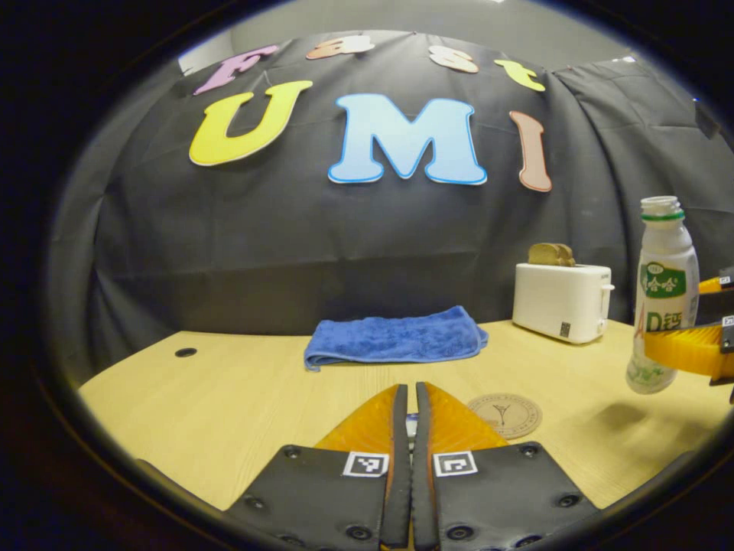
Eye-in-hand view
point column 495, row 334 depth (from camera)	490 mm.
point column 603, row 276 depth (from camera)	306 mm.
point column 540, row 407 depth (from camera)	204 mm.
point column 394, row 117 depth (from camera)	524 mm.
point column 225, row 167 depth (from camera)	503 mm.
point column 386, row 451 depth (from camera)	60 mm.
